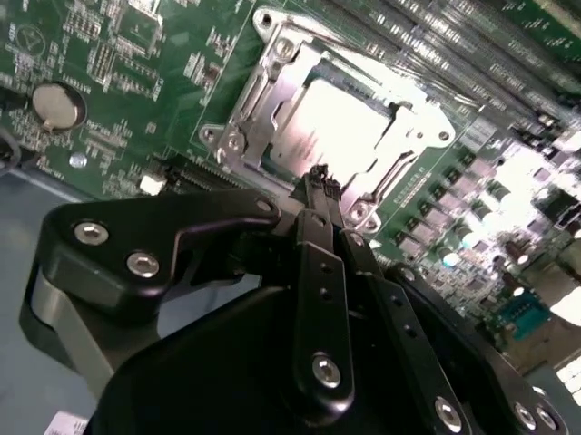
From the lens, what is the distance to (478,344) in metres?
0.095

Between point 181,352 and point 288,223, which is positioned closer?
point 181,352

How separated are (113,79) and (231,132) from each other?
57 mm

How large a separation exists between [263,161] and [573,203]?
0.488ft

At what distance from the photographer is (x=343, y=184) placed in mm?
172

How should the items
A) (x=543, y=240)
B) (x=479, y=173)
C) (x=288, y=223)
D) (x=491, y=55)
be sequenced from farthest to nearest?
(x=543, y=240)
(x=479, y=173)
(x=491, y=55)
(x=288, y=223)

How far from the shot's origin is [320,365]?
64mm

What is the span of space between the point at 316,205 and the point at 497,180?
10.2cm

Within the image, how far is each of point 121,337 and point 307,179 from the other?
98 millimetres

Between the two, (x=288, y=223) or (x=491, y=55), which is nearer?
(x=288, y=223)

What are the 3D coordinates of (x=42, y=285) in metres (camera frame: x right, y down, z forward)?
(-0.049, 0.014, 0.071)

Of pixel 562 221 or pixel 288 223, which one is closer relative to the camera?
pixel 288 223

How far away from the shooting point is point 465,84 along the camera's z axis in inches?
6.01

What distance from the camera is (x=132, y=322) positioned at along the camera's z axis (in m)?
0.070

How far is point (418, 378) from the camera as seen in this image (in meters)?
0.070

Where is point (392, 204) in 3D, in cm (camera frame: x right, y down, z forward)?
(5.3, -0.6, 18.4)

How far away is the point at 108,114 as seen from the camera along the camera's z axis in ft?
0.552

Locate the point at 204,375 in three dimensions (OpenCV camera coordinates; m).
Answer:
(-0.015, 0.028, 0.061)

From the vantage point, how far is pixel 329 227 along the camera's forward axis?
120 mm

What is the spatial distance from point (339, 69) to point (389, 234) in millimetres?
89

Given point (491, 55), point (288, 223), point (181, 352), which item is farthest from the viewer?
point (491, 55)

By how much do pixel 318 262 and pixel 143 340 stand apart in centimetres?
4.5

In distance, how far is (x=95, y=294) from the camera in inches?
2.64
